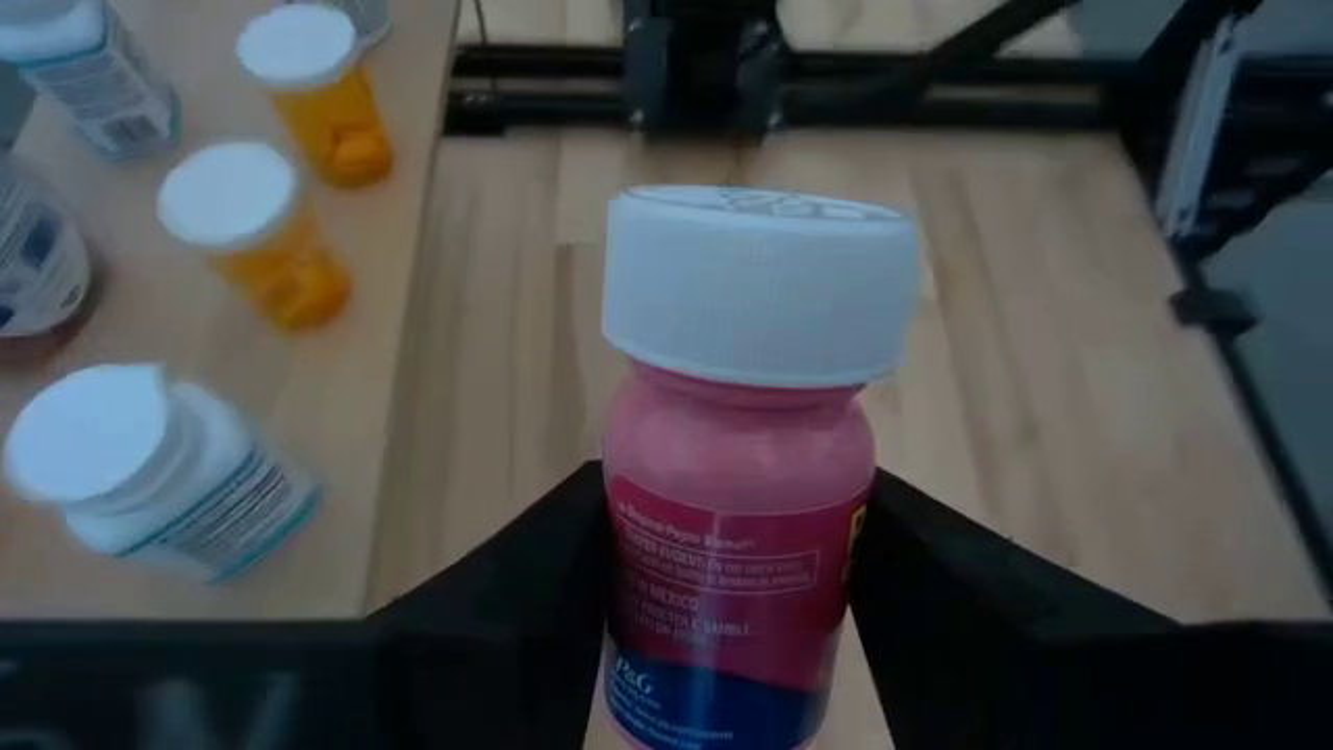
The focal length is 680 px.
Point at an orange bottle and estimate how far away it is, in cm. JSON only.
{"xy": [298, 48], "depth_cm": 26.7}
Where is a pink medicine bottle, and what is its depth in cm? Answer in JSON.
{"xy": [761, 278], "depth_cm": 7.3}
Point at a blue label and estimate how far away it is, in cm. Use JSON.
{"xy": [682, 707], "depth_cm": 9.0}
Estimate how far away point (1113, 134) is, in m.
0.58
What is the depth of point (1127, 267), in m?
0.52
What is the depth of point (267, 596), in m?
0.24
